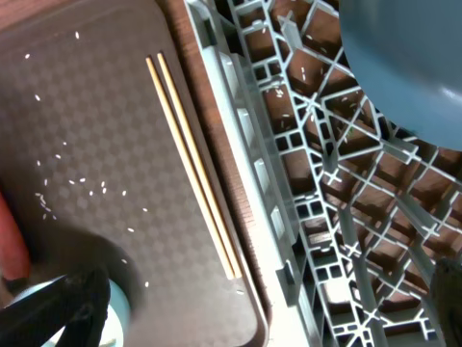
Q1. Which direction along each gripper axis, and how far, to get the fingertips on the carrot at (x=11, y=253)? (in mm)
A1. Shift 296 mm to the left, 158 mm down and 205 mm forward.

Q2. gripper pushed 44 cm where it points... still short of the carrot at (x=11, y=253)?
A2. no

